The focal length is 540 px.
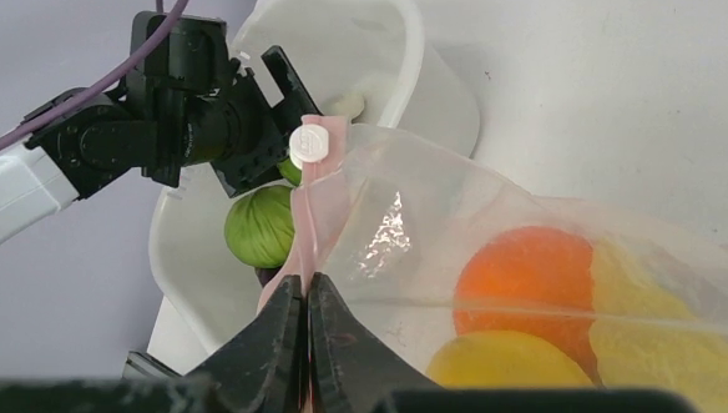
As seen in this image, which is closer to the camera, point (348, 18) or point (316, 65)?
point (348, 18)

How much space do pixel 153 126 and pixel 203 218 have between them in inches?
10.10

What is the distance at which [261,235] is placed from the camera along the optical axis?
0.567 meters

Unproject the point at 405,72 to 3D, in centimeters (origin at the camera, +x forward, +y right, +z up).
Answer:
(40.6, 3.0, 9.9)

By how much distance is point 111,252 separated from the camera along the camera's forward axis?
0.781 m

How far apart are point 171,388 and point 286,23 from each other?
1.931 ft

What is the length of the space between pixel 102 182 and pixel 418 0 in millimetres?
440

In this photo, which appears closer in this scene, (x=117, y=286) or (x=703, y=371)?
(x=703, y=371)

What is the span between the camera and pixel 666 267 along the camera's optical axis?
15.01 inches

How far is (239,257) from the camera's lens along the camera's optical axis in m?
0.588

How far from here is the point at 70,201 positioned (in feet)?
1.192

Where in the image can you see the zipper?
(314, 216)

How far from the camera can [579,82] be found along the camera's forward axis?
0.484 meters

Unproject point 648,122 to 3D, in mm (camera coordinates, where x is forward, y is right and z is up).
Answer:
(437, 218, 64)

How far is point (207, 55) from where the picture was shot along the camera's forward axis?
391mm

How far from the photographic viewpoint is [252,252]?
0.574m

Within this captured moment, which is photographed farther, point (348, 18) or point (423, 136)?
point (348, 18)

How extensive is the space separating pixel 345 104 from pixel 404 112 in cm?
25.7

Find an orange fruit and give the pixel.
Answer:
(522, 278)

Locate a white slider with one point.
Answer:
(311, 144)
